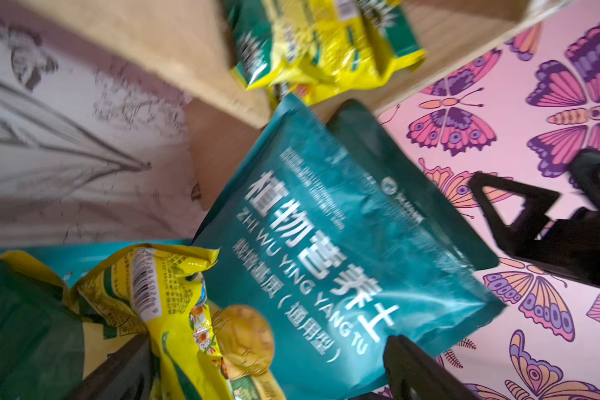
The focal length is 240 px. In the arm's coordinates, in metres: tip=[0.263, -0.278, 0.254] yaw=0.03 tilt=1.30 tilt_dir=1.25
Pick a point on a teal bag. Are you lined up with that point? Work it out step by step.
Teal bag: pixel (351, 254)
Where the gripper would land if lowered straight down: (63, 383)
Error right in the picture ≈ 0.085 m
Error up in the picture ≈ 0.069 m
Picture right, in the arm's axes = (cos(yaw), sin(yaw)) = (cos(0.03), sin(0.03)) = (1.000, 0.030)
Picture up, in the arm's axes = (-sin(yaw), cos(yaw)) = (-0.030, 1.000)
Move = error right × picture right + error up × picture up = 0.085 × (1.000, 0.030) + 0.069 × (-0.030, 1.000) = (0.083, 0.072) m
New position = tip + move = (0.263, -0.278) + (0.083, 0.072) = (0.346, -0.206) m
Distance to move = √(0.083² + 0.072²) = 0.110 m
Lined up (within 0.02 m)? 0.110 ≥ 0.02, so no
